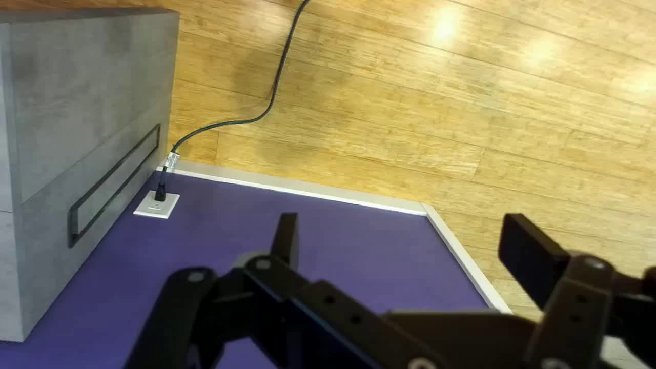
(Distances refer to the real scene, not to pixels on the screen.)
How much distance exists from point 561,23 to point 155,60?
1159 millimetres

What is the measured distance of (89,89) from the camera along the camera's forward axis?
0.589 m

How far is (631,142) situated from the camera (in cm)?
136.3

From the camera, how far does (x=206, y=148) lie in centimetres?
118.9

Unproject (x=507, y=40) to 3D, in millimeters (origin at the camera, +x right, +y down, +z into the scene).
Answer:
(538, -445, 1146)

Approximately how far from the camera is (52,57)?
474 millimetres

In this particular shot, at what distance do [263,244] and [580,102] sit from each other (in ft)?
3.760

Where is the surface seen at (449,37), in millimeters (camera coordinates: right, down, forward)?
(356, -444, 1124)

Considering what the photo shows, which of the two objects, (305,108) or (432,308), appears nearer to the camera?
(432,308)

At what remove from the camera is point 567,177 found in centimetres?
139.9

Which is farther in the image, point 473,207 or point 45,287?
point 473,207

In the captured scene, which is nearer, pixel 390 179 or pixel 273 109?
pixel 273 109

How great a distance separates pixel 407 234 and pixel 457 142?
0.380 metres

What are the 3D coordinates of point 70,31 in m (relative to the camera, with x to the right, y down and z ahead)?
(-0.345, -0.206, 0.500)

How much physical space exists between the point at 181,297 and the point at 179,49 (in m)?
1.108

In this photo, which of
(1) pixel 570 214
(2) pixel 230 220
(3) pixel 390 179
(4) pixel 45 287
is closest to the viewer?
(4) pixel 45 287

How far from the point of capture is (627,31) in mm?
1175

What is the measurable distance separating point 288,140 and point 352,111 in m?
0.223

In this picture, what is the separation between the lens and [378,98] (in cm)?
118.3

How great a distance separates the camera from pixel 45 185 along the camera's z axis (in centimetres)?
52.3

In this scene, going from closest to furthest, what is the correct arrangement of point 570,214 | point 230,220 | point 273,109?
point 230,220, point 273,109, point 570,214

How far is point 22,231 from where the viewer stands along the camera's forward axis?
19.26 inches

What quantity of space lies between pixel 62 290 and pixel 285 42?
803 mm
